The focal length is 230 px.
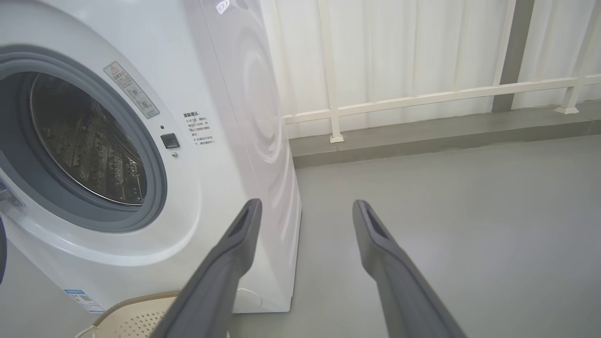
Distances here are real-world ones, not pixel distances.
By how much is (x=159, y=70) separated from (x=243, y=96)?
0.14 m

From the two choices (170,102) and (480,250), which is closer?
(170,102)

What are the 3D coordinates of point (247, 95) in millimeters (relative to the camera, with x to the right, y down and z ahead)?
(-93, -165, 412)

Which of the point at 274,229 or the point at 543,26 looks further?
the point at 543,26

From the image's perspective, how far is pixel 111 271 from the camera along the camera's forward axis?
19.73 inches

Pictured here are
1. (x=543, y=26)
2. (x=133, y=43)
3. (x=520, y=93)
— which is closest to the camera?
(x=133, y=43)

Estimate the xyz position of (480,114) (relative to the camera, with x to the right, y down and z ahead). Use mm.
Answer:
(991, -398, 1235)

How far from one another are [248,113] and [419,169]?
0.86 meters

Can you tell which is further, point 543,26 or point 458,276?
point 543,26

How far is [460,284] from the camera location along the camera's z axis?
1.790ft

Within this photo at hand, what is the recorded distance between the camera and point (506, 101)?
1.20 m

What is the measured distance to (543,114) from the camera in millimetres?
1095

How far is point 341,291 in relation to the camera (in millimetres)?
591

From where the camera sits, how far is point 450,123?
3.978 ft

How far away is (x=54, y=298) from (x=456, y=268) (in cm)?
125.9

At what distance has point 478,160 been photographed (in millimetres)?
976

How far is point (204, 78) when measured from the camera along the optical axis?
28.1 cm

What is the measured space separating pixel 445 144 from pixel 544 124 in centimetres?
44.6

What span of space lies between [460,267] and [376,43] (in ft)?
3.32

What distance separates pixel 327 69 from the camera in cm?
108.3

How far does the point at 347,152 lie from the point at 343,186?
235 mm

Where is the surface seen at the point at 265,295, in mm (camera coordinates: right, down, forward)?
(-75, 240, 509)

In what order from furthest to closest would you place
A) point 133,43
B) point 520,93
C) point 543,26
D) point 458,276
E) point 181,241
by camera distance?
point 520,93, point 543,26, point 458,276, point 181,241, point 133,43
